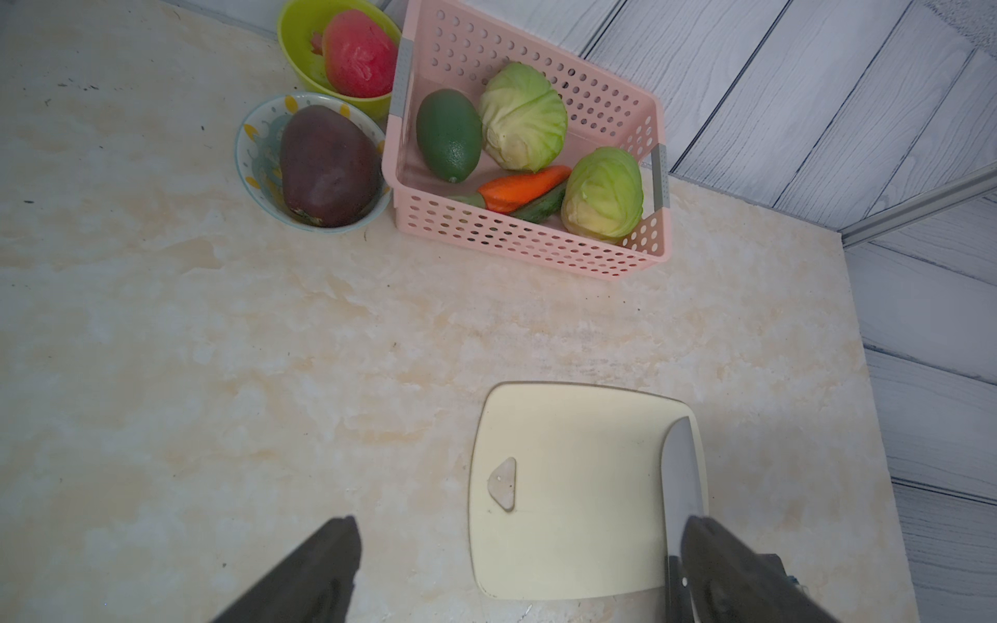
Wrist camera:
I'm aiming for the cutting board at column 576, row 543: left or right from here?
Going by the photo, right.
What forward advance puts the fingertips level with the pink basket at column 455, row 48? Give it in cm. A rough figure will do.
39cm in the pointing direction.
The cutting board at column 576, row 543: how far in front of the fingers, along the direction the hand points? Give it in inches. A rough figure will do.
I'd say 6in.
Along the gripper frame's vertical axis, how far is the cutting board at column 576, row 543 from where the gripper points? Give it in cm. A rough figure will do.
Move the gripper 26cm down.
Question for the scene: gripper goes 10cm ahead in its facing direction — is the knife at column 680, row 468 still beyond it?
yes
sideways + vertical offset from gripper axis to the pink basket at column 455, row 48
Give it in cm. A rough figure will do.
Move 5cm left and 16cm up.
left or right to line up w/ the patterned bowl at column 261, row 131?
It's left for the patterned bowl at column 261, row 131.
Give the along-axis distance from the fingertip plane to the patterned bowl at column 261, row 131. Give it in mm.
Something like 260mm.
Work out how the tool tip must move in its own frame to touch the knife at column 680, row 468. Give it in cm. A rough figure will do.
You'd move 21cm right, 25cm down and 23cm forward.
